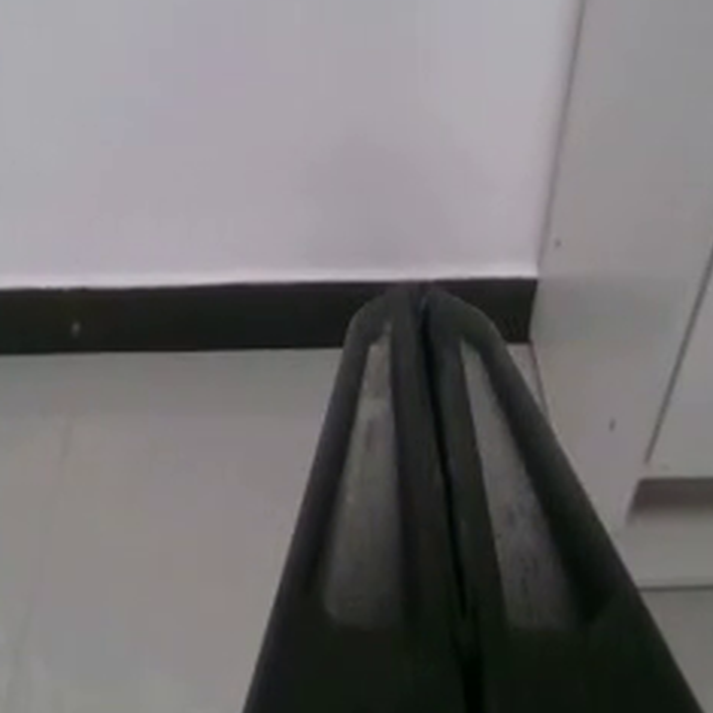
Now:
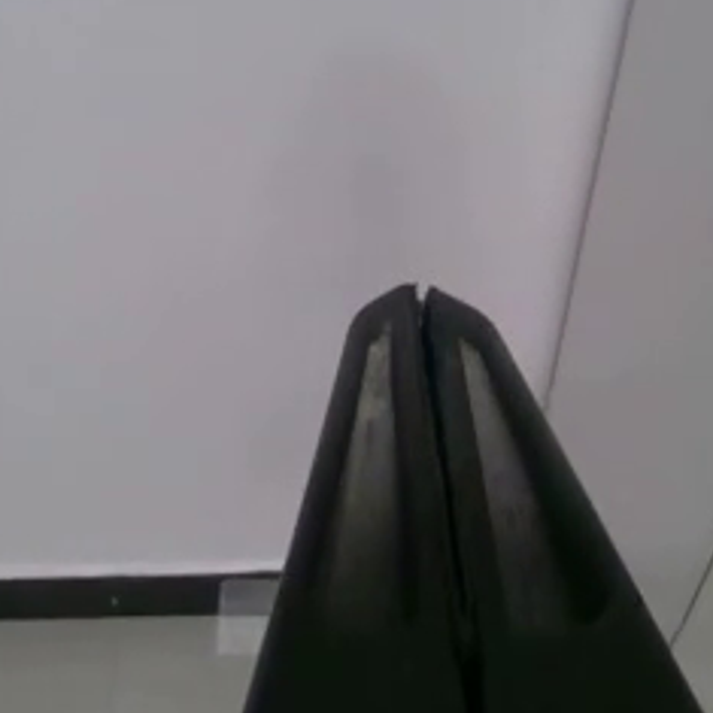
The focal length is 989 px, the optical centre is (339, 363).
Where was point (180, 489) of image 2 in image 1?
[146, 153]
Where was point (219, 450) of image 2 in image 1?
[189, 86]
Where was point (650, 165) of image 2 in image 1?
out of view
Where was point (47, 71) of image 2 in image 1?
out of view
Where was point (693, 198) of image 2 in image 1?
out of view
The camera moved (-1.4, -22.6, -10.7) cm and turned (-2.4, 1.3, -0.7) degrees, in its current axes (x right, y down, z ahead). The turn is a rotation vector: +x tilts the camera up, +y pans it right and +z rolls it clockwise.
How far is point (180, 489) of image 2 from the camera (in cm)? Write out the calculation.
In image 1: (146, 153)
Lens distortion: small
Corrected for the turn = (146, 153) rotated by (2.4, -1.3, 0.7) degrees = (123, 106)
Parallax in y = 106 - 489 = -383 px
Pixels from centre = 106 - 363 = -257 px
Depth = (focal length · move down - pixels from centre · move ahead) / parallax = (989 · (-22.6) - (-257) · (-10.7)) / (-383) = (-22351.4 - 2749.9) / (-383) = -25101.3 / (-383) = 65.5 cm
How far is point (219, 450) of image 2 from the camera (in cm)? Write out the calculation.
In image 1: (189, 86)
Lens distortion: small
Corrected for the turn = (189, 86) rotated by (2.4, -1.3, 0.7) degrees = (168, 38)
Parallax in y = 38 - 450 = -412 px
Pixels from centre = 38 - 363 = -325 px
Depth = (focal length · move down - pixels from centre · move ahead) / parallax = (989 · (-22.6) - (-325) · (-10.7)) / (-412) = (-22351.4 - 3477.5) / (-412) = -25828.9 / (-412) = 62.7 cm
